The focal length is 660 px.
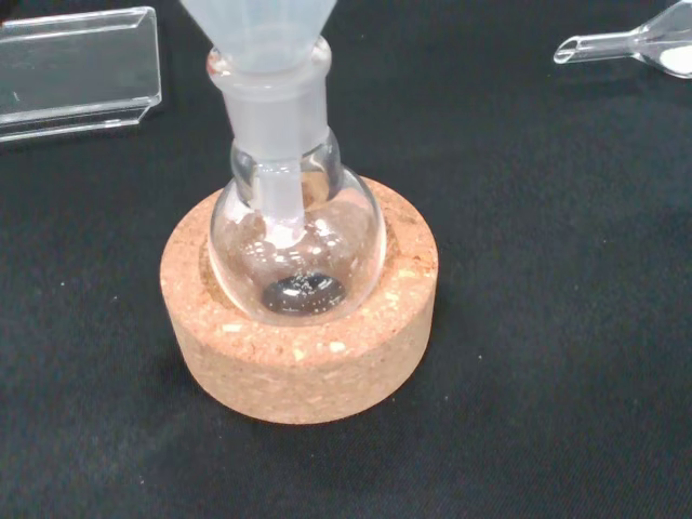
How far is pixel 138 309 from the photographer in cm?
21.3

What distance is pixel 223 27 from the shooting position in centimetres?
12.8

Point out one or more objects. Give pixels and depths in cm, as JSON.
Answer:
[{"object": "round flask", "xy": [294, 243], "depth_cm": 16.8}]

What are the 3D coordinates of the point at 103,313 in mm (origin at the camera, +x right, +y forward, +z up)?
(-78, 212, -17)

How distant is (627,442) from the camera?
0.179 m

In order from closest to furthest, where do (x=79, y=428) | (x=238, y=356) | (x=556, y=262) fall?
(x=238, y=356), (x=79, y=428), (x=556, y=262)

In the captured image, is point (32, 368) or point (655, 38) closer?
point (32, 368)

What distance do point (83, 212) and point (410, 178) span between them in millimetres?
124

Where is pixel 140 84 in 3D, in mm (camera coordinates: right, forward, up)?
(-96, 305, 81)

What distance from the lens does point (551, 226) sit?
0.240 metres

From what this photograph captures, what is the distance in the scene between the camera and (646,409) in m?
0.187

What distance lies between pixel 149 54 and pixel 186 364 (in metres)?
0.192

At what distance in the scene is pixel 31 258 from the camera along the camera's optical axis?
22.9cm

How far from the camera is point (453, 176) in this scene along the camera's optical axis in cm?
26.1

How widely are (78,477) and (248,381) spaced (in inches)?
2.01

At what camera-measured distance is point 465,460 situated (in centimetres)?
17.5

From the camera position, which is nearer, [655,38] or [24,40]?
[655,38]

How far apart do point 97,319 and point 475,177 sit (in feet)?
0.485
